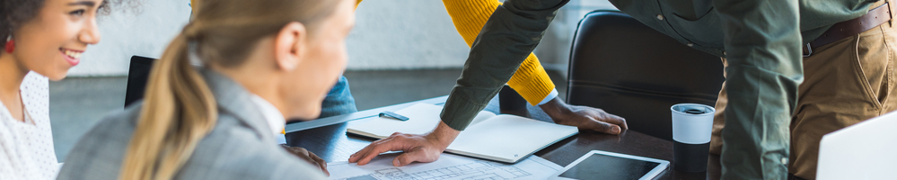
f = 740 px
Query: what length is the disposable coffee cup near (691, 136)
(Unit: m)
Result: 0.10 metres
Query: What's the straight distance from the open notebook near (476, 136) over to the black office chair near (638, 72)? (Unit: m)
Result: 0.57 metres
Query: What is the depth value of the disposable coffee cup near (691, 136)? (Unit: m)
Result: 1.12 metres
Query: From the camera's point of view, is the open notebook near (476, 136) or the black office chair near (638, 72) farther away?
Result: The black office chair
